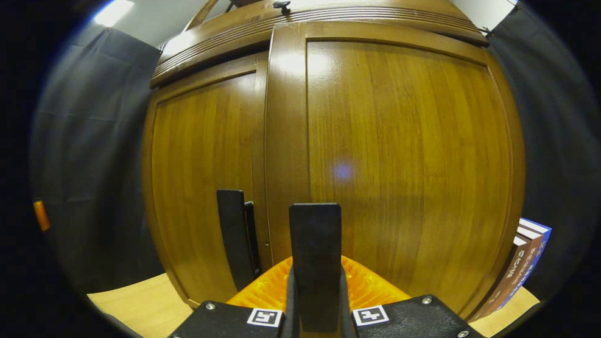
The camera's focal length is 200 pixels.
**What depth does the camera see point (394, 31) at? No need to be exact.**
approximately 16 cm

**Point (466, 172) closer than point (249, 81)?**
yes

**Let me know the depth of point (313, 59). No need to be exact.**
approximately 17 cm

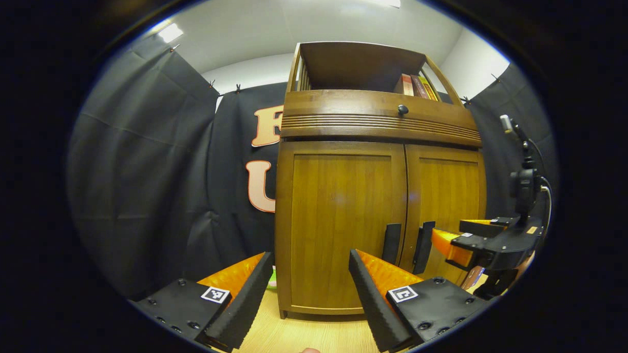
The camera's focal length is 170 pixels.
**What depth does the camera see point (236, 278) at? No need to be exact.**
approximately 9 cm

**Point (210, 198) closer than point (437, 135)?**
no

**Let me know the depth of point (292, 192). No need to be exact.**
approximately 36 cm

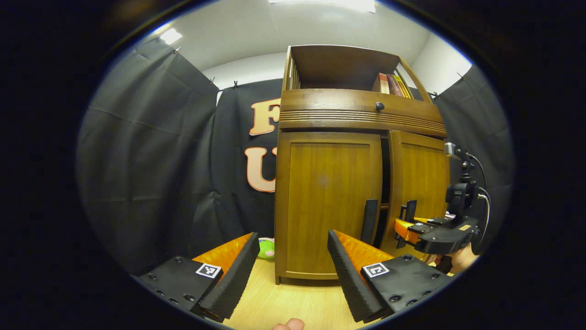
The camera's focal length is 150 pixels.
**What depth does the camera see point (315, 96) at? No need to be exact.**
approximately 39 cm

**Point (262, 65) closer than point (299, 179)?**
no

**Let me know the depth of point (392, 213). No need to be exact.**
approximately 31 cm

